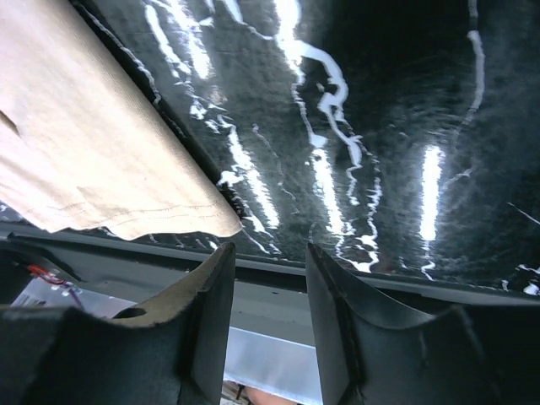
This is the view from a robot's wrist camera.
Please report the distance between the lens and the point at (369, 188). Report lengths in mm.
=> 147 mm
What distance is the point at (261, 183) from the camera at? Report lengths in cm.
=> 16.8 cm
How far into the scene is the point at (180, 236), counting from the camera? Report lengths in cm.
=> 24.7 cm
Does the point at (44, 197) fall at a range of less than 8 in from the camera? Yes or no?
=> No
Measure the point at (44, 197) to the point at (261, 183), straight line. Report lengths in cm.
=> 19.2 cm
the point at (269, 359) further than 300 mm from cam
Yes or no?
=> Yes
